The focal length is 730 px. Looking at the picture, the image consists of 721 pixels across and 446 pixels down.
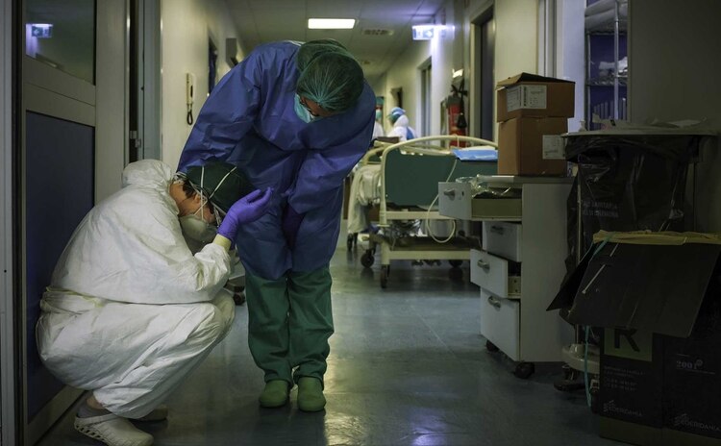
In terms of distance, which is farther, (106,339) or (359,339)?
(359,339)

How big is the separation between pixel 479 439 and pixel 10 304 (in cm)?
129

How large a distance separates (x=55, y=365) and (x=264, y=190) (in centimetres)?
81

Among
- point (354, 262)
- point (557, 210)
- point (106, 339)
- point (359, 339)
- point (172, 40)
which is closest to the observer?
point (106, 339)

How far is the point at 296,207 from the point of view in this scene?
7.61ft

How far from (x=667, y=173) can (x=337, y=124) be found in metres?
1.01

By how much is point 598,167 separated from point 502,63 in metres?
3.64

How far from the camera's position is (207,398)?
2484mm

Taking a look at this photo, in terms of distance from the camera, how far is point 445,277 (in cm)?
582

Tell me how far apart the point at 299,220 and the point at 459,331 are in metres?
1.55

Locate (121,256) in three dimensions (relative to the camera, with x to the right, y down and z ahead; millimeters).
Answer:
(-605, 84, 1861)

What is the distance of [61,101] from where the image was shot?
6.91ft

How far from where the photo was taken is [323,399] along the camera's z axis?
2.36 meters

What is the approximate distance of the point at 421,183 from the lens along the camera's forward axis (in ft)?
16.6

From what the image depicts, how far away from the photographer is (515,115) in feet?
9.55

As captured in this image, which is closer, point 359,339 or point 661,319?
point 661,319

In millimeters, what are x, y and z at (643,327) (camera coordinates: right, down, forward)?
(710, 261, 1841)

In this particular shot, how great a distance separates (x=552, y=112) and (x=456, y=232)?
3.59m

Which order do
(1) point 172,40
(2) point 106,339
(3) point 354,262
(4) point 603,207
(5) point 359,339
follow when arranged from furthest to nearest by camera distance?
1. (3) point 354,262
2. (1) point 172,40
3. (5) point 359,339
4. (4) point 603,207
5. (2) point 106,339

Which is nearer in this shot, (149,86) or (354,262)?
(149,86)

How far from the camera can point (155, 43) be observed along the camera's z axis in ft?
13.1

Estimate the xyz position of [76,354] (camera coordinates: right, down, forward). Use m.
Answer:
(-0.71, 0.33, 1.83)

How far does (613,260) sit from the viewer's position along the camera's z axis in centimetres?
203
